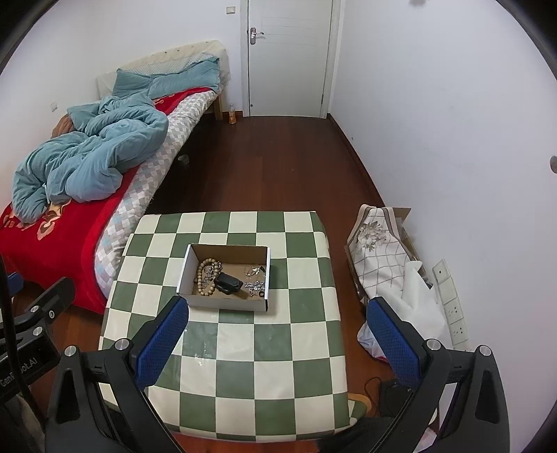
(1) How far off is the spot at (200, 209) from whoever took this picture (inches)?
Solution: I'd estimate 48.4 inches.
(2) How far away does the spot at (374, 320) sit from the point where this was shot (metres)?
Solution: The spot at (374, 320) sits about 0.100 metres away.
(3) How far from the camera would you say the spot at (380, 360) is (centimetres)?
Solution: Estimated at 73.1 centimetres.
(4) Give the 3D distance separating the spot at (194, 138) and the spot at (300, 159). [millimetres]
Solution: Estimated: 1048 millimetres.
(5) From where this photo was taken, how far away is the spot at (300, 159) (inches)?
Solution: Its depth is about 62.5 inches.
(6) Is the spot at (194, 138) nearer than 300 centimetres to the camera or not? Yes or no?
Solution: Yes.
